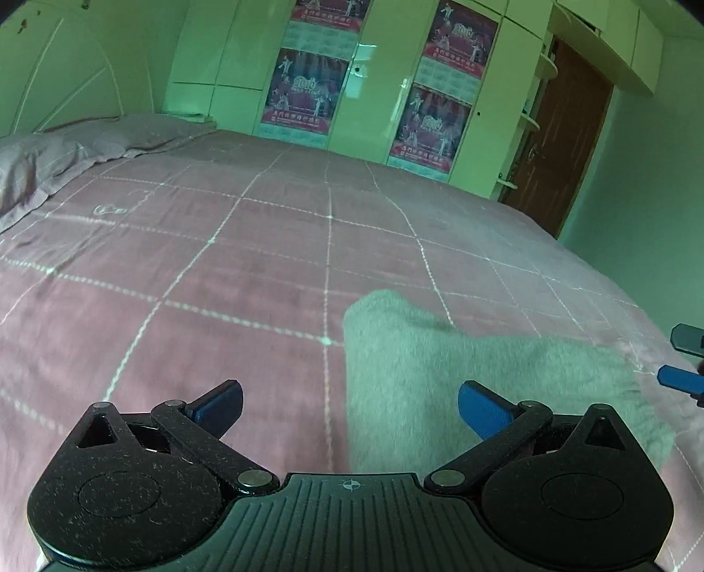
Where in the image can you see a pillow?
(40, 159)

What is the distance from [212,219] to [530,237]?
3.079 feet

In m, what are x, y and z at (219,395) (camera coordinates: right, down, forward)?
(-0.049, 0.032, 0.113)

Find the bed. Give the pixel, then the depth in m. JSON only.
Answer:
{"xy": [264, 247], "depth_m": 0.400}

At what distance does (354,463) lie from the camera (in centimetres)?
18.6

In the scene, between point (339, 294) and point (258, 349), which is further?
point (339, 294)

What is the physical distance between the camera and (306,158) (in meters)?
0.95

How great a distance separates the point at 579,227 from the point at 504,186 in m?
0.92

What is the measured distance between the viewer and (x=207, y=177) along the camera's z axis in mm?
550

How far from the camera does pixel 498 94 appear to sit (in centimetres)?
157.8

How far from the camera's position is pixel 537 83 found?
6.006 ft

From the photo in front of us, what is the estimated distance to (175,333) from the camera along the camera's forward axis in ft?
0.77

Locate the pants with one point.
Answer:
[462,374]

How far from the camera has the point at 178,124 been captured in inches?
37.12

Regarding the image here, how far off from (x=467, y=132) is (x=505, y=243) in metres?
1.36

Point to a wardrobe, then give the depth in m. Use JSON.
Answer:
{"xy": [211, 57], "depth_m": 1.297}

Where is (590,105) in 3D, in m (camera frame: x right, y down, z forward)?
(2.075, -1.769, 1.922)

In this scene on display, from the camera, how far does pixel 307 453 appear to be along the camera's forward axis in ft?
0.62

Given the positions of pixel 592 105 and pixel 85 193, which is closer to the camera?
pixel 85 193

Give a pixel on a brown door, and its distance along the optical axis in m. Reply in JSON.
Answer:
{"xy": [559, 137], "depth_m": 2.099}

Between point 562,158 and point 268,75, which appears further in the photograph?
point 562,158

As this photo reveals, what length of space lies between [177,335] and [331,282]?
0.618 ft
